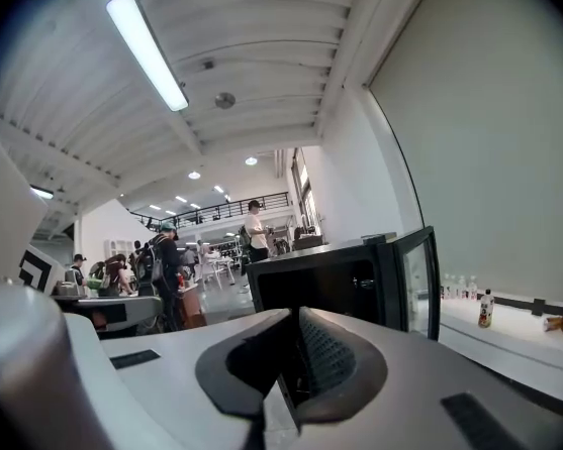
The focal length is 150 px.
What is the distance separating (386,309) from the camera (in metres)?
0.27

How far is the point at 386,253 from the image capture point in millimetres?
281

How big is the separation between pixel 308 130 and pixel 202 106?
1.83m

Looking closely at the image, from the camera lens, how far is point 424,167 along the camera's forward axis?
0.97 metres

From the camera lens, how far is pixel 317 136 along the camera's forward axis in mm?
2603

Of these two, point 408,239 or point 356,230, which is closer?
point 408,239

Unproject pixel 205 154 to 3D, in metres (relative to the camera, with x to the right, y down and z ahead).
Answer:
(-1.361, -1.253, 2.502)

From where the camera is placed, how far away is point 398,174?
3.826 ft

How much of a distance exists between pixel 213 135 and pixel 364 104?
232.7cm

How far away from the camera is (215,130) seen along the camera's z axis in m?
2.26

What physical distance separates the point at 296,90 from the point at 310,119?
0.73 metres

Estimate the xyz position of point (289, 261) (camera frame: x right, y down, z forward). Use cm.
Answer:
(2.3, 11.0, 44.8)

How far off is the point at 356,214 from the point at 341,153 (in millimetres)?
917

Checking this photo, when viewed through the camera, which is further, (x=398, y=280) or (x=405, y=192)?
(x=405, y=192)

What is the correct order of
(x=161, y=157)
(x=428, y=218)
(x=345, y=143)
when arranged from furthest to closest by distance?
1. (x=161, y=157)
2. (x=345, y=143)
3. (x=428, y=218)

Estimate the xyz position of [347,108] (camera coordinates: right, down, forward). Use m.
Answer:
(0.805, -1.505, 1.593)

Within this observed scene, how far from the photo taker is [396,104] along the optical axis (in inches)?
41.51

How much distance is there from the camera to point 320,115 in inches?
85.99

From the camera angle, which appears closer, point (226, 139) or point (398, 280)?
point (398, 280)

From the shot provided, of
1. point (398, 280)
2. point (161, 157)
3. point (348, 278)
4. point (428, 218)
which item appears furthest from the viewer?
point (161, 157)

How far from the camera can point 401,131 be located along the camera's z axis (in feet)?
3.65

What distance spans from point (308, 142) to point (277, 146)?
1.969ft

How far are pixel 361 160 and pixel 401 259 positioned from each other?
1696mm
